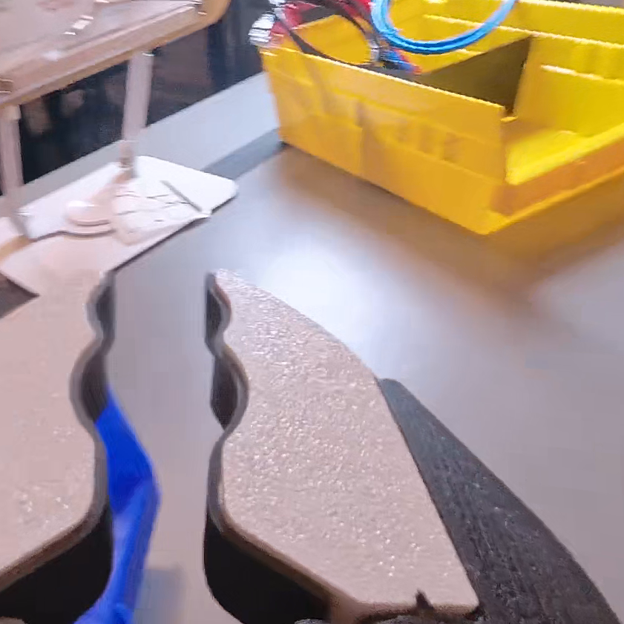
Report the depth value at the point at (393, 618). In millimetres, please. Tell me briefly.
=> The point at (393, 618) lies at roughly 66 millimetres from the camera.
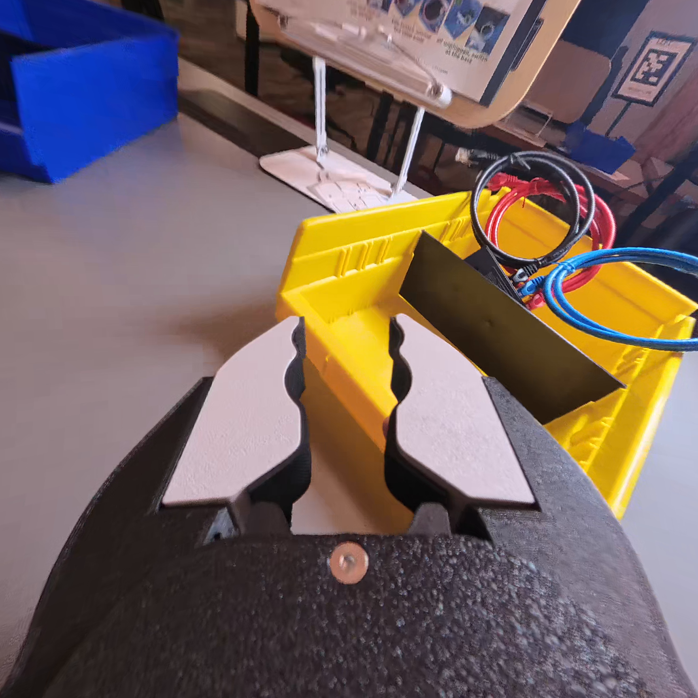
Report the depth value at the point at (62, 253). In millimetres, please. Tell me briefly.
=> The point at (62, 253) lies at roughly 262 millimetres from the camera.
